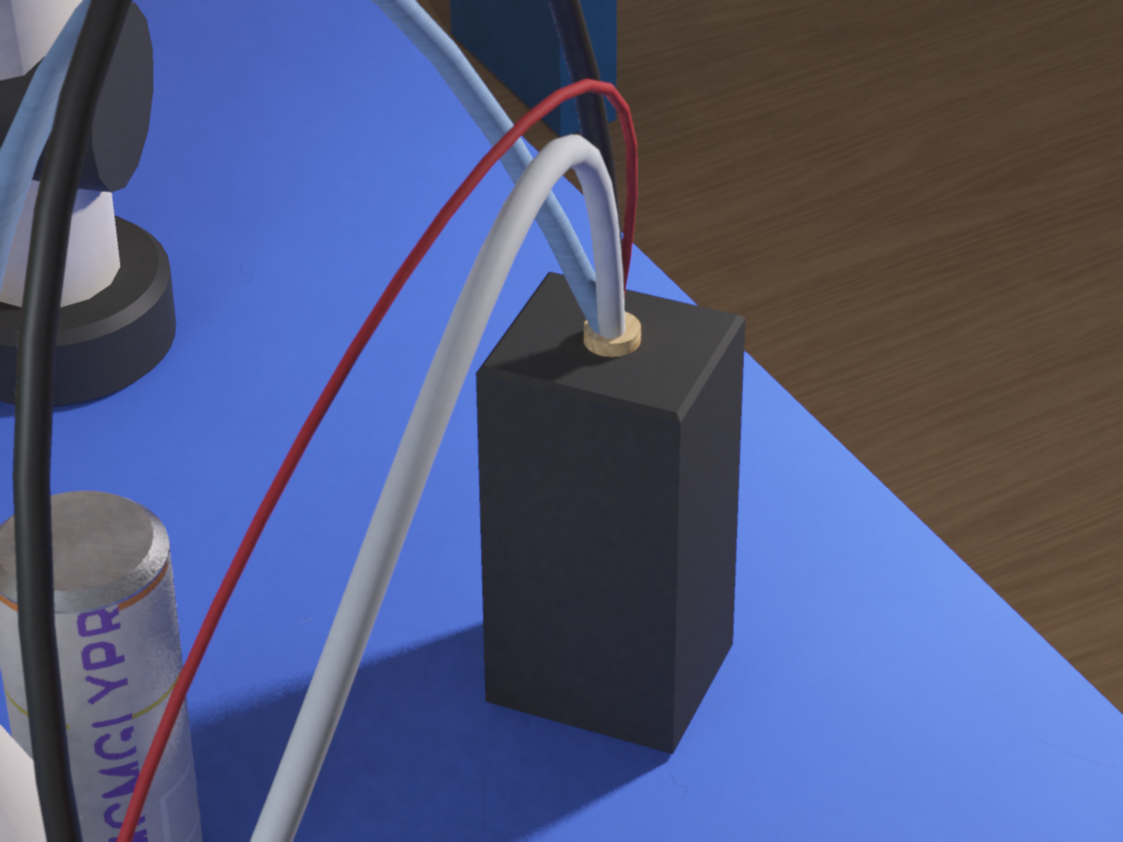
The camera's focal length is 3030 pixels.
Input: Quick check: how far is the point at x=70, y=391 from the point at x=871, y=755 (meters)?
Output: 0.34
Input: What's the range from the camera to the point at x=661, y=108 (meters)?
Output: 2.48
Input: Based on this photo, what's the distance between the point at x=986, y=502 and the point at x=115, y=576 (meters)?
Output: 1.29
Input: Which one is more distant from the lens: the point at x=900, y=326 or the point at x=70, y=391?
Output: point at x=900, y=326
